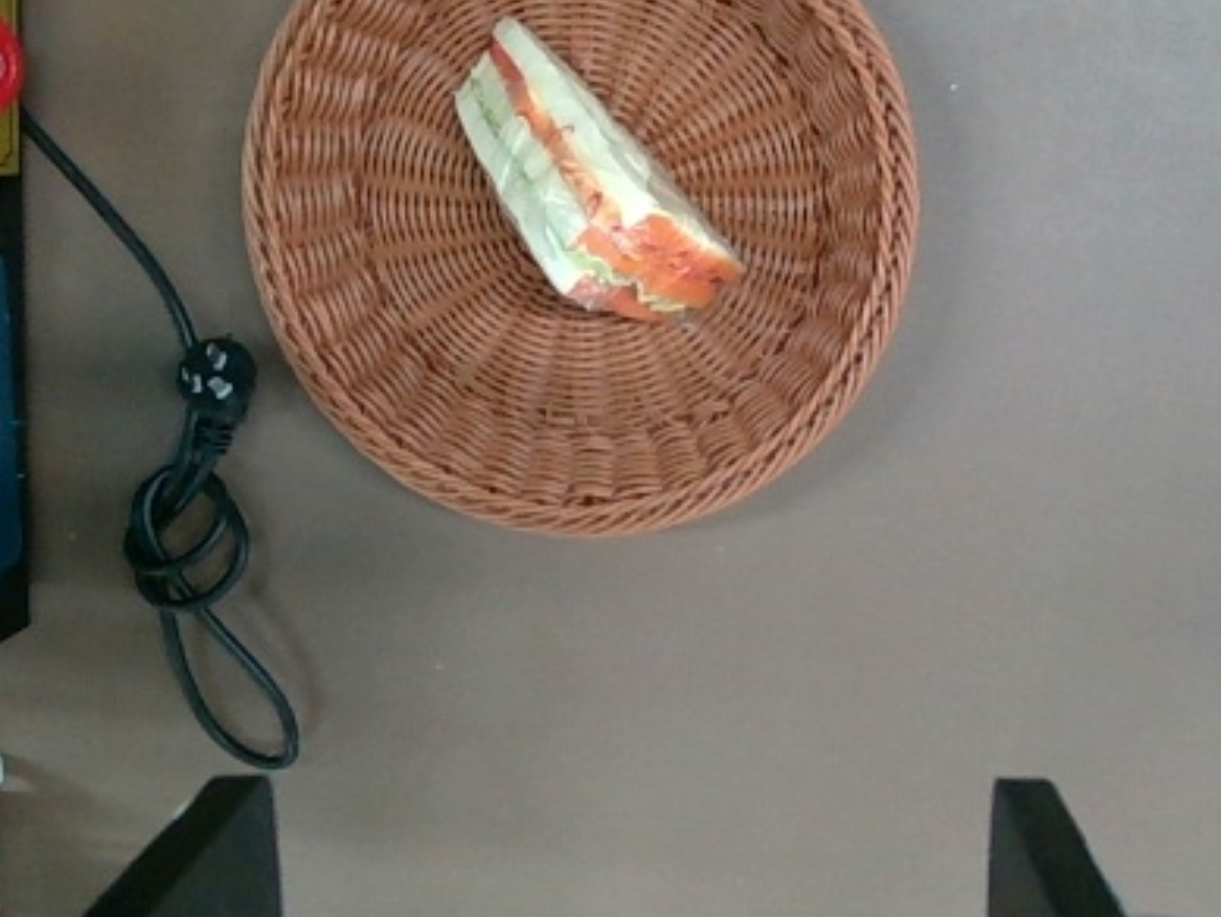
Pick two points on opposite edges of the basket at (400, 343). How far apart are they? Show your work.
Actual size ≈ 29.2 cm
Opposite edges: (243, 191), (918, 191)
Size in the image = 918 − 243 = 675 px
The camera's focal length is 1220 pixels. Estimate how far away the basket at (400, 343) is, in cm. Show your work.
Distance = focal length × actual size / size in the image = 1220 × 29.2 / 675 = 52.8 cm
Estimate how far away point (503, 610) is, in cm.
62.0
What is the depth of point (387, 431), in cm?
55.3
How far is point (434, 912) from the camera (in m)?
0.656
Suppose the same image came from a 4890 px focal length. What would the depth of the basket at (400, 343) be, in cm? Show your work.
Distance = focal length × actual size / size in the image = 4890 × 29.2 / 675 = 211.5 cm
